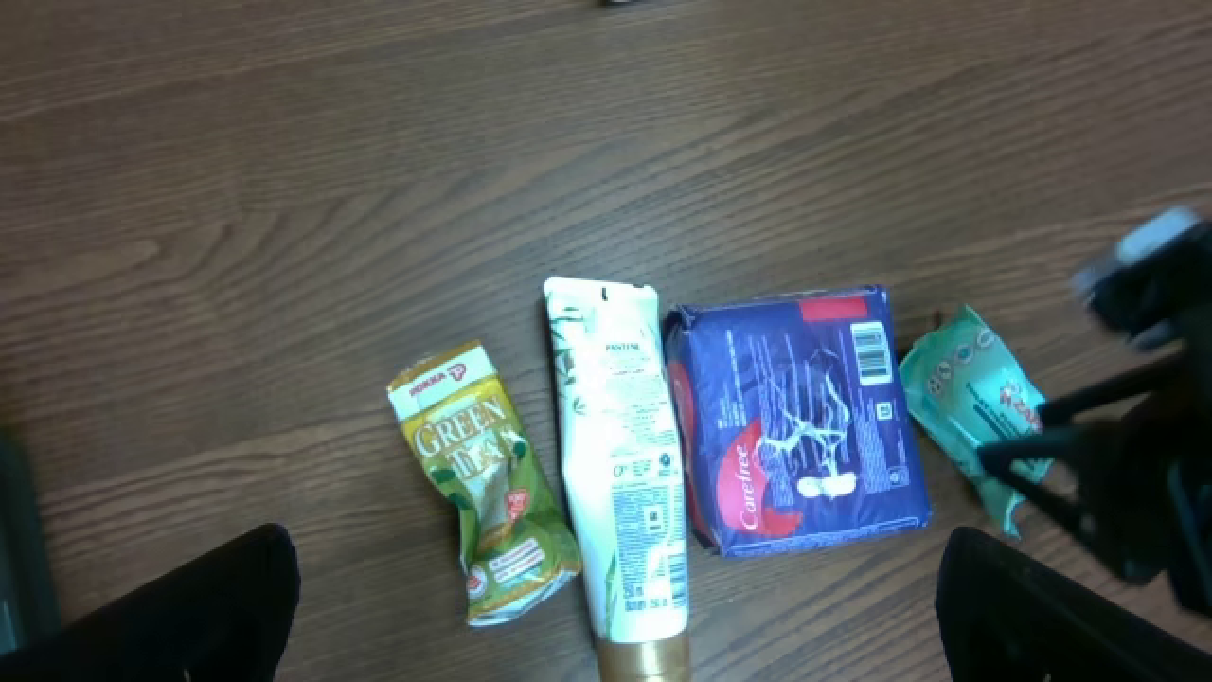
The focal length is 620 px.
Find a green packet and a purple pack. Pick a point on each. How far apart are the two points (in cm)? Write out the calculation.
Green packet: pixel (461, 425), depth ≈ 30.1 cm
Purple pack: pixel (805, 482), depth ≈ 30.6 cm
Gap across the image ≈ 17.3 cm
Depth gap = 30.6 - 30.1 = 0.5 cm
Distance = √(gap across the image² + depth gap²) = √(17.3² + 0.5²) = 17.3 cm
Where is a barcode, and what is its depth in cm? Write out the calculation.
Location: (873, 357)
Edges: (866, 323), (878, 383)
Span in the image = √((878 - 866)² + (383 - 323)²) = 61 px
Real span ≈ 3.2 cm
Depth = focal length × real span / span in the image = 620 × 3.2 / 61 = 32.5 cm
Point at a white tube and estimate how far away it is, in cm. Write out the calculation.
Location: (620, 446)
Edges: (566, 483), (680, 472)
Span in the image = √((680 - 566)² + (483 - 472)²) = 115 px
Real span ≈ 6.0 cm
Depth = focal length × real span / span in the image = 620 × 6.0 / 115 = 32.3 cm
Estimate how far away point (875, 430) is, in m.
0.314
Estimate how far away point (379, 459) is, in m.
0.337
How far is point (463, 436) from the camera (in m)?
0.300
